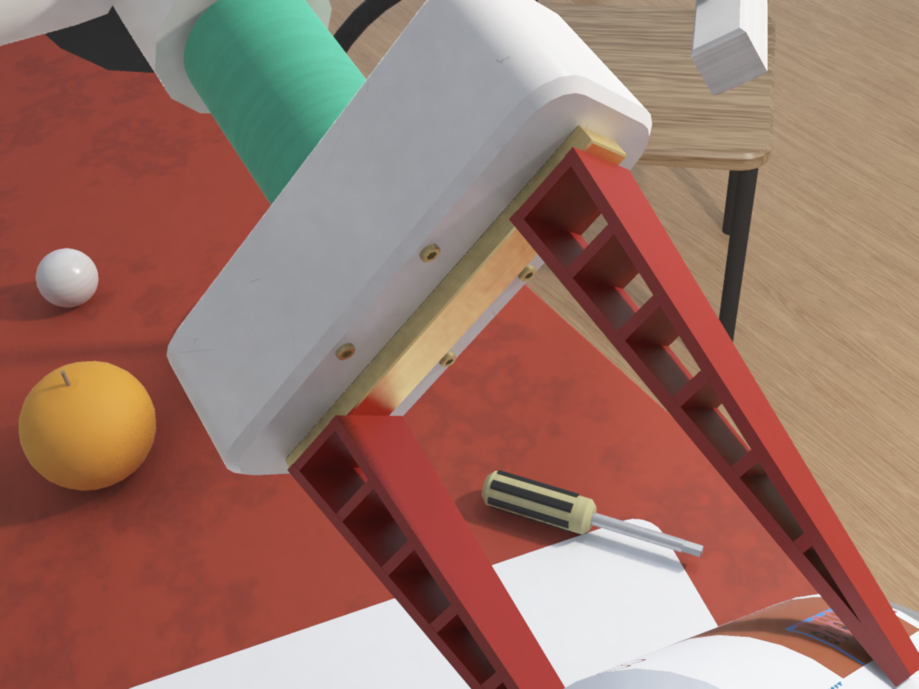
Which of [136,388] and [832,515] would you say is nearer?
[832,515]

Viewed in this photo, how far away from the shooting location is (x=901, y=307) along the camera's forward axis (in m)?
1.926

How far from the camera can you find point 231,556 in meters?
0.586

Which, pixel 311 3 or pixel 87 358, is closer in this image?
pixel 311 3

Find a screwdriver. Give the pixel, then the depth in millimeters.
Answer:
[566, 510], 568 millimeters

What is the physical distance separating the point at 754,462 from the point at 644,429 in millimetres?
416

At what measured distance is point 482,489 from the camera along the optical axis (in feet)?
1.925

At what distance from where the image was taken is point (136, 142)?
0.879 m

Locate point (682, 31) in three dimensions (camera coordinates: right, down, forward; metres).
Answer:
(0.364, -0.512, 1.764)

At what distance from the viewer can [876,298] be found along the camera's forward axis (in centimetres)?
194.7

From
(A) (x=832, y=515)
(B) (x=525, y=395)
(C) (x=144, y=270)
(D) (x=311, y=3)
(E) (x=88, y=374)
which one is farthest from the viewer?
(C) (x=144, y=270)

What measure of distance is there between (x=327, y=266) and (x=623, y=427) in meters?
0.396

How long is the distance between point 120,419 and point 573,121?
0.417 m

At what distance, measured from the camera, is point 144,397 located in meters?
0.612

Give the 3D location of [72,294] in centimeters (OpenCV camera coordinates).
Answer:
(-25.7, -3.3, 71.9)

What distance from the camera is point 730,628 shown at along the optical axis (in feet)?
0.699

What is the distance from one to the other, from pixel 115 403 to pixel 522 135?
417mm

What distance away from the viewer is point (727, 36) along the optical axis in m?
0.450
